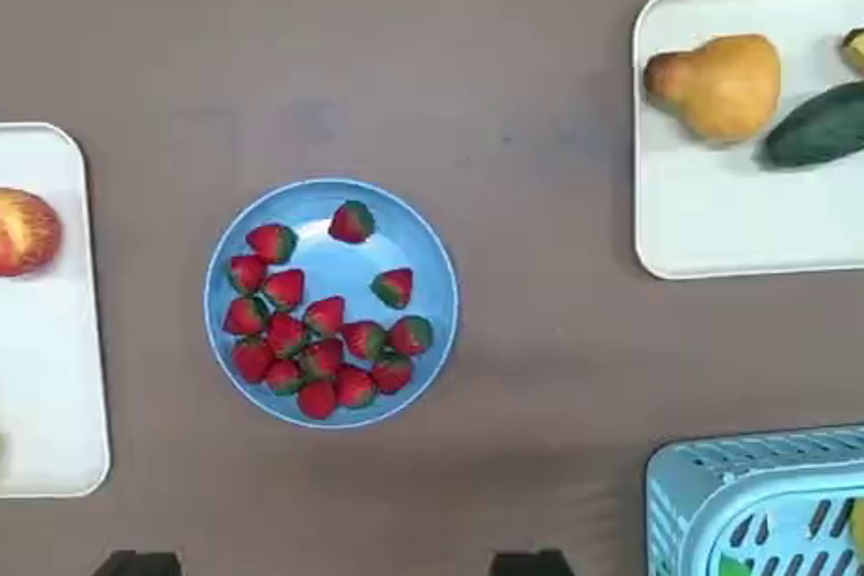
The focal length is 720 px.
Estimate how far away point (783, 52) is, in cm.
55.2
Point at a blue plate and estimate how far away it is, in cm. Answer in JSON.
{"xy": [337, 268], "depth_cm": 57.6}
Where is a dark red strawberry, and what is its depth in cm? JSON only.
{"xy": [272, 240], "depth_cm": 54.8}
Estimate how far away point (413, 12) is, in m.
0.55
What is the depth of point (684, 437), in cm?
60.6
